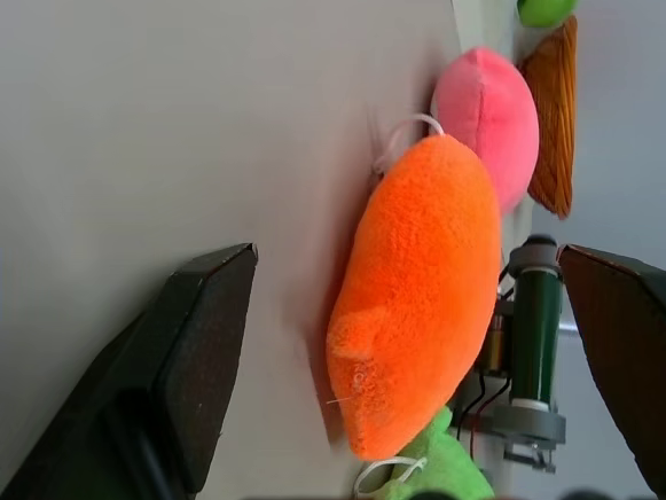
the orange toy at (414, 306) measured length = 106 mm
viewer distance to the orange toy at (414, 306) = 131 mm
